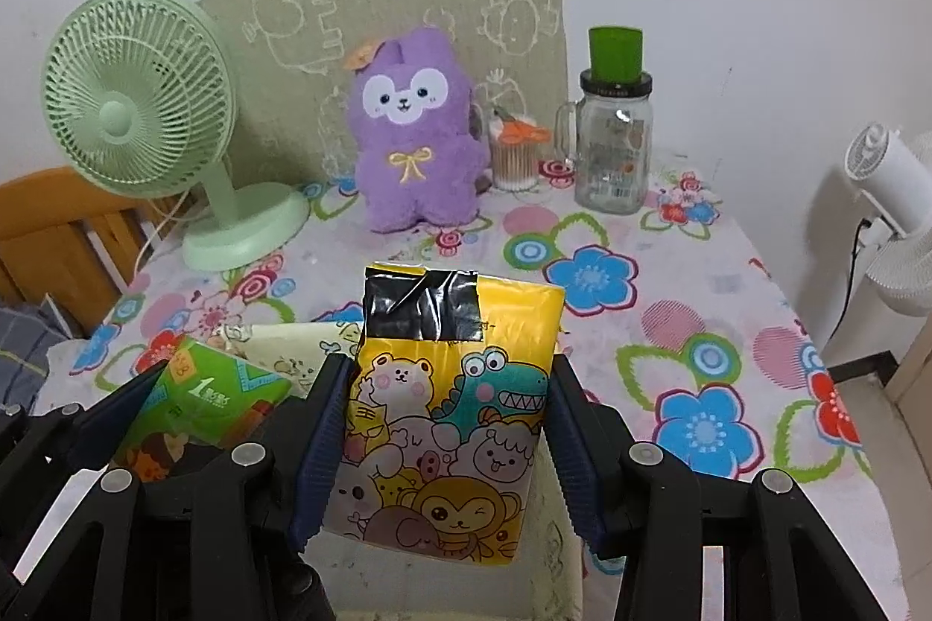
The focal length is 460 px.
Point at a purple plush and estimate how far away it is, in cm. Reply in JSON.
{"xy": [422, 161], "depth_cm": 44.8}
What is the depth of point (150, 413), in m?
0.119
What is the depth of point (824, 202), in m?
0.576
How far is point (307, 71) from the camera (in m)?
0.524
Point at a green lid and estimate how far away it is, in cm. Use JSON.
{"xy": [617, 50], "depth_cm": 36.6}
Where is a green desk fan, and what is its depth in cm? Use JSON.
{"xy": [136, 74], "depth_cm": 30.2}
